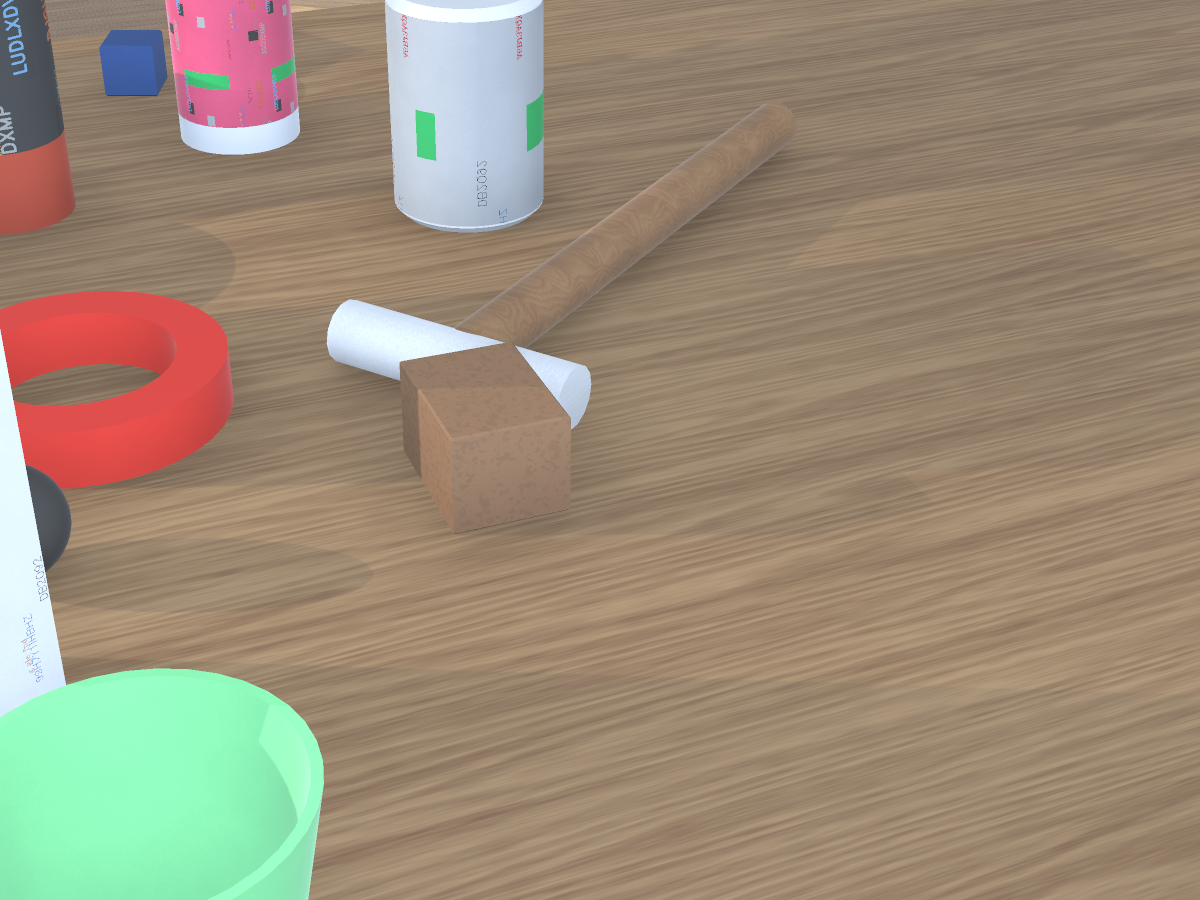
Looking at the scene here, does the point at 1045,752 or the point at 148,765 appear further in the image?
the point at 1045,752

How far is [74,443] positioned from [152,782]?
0.228 m

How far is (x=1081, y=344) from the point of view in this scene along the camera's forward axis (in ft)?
2.486

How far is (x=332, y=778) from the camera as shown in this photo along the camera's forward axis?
0.517 metres

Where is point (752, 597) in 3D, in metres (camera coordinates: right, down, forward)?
(0.052, 0.050, 0.597)

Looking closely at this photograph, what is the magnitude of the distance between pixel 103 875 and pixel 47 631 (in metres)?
0.090

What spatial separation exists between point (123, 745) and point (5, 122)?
46.1 cm

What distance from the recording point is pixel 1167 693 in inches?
21.93

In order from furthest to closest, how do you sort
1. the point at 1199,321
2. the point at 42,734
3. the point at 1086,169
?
the point at 1086,169 → the point at 1199,321 → the point at 42,734

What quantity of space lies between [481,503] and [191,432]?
0.407ft

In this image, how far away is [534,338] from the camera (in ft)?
2.414

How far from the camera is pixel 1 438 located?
0.472 m

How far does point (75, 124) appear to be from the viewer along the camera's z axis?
0.958 metres

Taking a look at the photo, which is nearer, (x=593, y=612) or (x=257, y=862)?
(x=257, y=862)

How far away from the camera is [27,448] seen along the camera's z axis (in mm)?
639

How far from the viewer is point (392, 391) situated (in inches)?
28.09

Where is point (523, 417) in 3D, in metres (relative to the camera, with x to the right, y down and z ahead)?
(-0.027, -0.012, 0.618)
